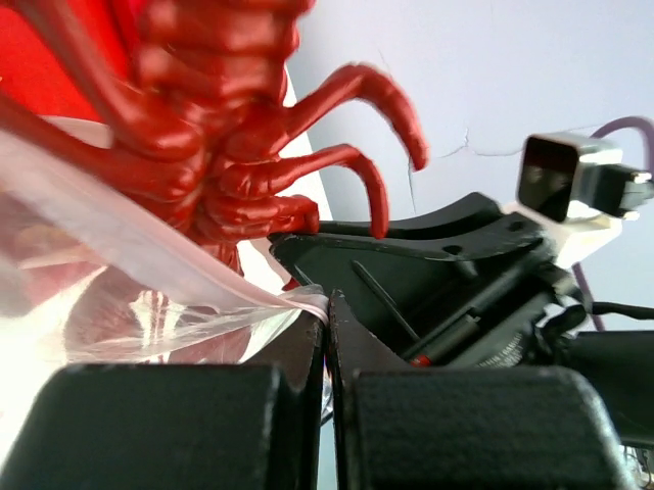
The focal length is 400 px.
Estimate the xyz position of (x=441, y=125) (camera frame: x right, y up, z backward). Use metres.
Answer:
(0.197, 0.199, -0.684)

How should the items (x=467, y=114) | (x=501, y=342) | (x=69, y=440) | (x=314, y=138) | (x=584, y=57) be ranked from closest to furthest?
(x=69, y=440)
(x=501, y=342)
(x=584, y=57)
(x=467, y=114)
(x=314, y=138)

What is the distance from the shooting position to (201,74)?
4.35 inches

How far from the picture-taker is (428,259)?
0.596 feet

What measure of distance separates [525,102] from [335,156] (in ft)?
1.946

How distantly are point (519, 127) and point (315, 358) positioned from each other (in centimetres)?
66.6

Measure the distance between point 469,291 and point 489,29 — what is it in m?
0.563

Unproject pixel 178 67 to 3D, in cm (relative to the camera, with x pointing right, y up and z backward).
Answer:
(-4.1, 4.8, -11.0)

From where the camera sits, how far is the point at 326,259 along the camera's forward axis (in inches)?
6.80

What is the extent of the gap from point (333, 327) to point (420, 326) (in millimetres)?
97

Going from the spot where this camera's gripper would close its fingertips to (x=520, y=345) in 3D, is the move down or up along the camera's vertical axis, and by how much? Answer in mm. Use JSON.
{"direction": "down", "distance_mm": 35}

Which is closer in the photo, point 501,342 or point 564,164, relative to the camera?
point 501,342

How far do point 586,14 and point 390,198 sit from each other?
40.4cm

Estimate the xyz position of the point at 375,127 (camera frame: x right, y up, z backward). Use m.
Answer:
(0.088, 0.209, -0.733)

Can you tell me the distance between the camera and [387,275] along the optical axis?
18.1 cm

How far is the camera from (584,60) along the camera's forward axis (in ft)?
1.852

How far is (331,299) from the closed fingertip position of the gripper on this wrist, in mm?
18

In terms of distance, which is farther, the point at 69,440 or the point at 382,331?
the point at 382,331

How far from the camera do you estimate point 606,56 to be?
553 millimetres

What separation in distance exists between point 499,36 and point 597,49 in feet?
0.438

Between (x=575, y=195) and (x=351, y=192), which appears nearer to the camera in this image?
(x=575, y=195)

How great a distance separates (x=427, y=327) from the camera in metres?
0.187

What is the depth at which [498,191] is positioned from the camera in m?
0.693

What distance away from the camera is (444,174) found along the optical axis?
2.360ft

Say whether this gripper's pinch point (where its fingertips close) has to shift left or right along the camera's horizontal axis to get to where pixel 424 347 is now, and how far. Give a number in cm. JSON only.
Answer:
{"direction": "right", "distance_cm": 4.6}

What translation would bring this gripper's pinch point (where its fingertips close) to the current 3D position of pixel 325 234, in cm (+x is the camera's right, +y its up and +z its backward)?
(0.1, 2.1, -2.5)

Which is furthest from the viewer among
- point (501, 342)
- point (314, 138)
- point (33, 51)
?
point (314, 138)
